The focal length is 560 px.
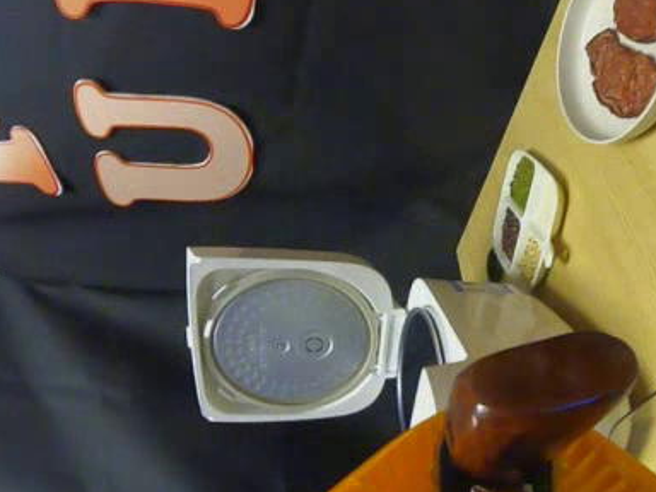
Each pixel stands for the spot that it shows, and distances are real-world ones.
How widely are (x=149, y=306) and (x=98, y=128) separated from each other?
0.628m

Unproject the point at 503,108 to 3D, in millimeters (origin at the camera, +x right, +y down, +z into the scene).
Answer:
(277, -250, 817)

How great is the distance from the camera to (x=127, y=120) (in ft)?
2.772

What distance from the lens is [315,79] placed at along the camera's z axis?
781 millimetres

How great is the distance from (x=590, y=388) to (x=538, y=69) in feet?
2.279

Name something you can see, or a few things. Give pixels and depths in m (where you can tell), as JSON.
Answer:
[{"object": "little seasoning dish", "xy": [528, 217], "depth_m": 0.665}, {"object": "wooden spoon", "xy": [533, 405], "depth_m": 0.085}, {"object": "open cooker", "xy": [468, 325]}]

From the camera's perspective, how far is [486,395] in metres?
0.090

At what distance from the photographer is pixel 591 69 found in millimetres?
475

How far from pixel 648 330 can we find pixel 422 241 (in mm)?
731

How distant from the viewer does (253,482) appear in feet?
3.418

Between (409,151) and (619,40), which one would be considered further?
(409,151)

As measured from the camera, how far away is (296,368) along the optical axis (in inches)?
29.36

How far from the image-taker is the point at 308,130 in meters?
0.871

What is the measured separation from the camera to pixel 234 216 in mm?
1059

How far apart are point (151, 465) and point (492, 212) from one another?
930mm

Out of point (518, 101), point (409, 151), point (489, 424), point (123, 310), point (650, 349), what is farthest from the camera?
point (123, 310)

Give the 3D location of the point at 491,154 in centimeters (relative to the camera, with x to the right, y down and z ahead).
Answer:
(28.2, -18.0, 90.8)

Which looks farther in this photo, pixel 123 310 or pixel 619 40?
pixel 123 310
